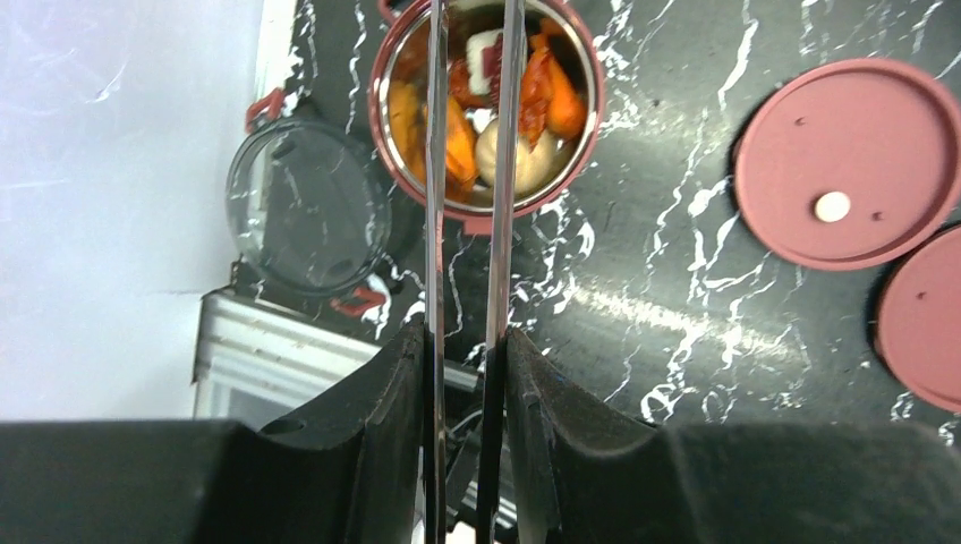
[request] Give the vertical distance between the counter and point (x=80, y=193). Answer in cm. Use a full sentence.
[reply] Relative to the counter, the height of point (x=80, y=193) is 13.7 cm.
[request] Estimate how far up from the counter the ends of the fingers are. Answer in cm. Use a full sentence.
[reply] The tool tip's height over the counter is 26.4 cm.
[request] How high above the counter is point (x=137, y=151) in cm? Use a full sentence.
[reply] Measured up from the counter, point (x=137, y=151) is at 9.6 cm.
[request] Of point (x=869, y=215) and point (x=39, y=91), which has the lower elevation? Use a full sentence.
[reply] Of point (x=869, y=215) and point (x=39, y=91), point (x=869, y=215) is lower.
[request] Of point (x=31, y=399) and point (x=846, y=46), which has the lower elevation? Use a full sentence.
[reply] The one that's lower is point (x=846, y=46).
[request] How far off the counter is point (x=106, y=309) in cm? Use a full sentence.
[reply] Relative to the counter, the height of point (x=106, y=309) is 11.3 cm.
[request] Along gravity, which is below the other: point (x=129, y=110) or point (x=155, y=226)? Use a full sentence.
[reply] Of point (x=129, y=110) and point (x=155, y=226), point (x=155, y=226) is lower.
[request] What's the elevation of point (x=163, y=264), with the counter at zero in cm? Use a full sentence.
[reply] Measured up from the counter, point (x=163, y=264) is at 6.1 cm.
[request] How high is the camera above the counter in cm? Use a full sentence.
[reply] The lens's height over the counter is 40.3 cm.
